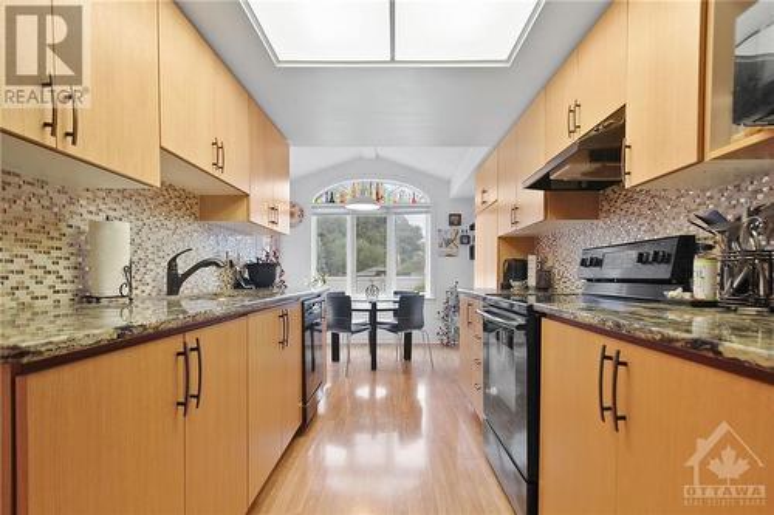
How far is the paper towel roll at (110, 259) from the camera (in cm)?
151.3
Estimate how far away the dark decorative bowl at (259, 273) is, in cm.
299.6
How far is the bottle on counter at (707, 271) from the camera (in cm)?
133.6
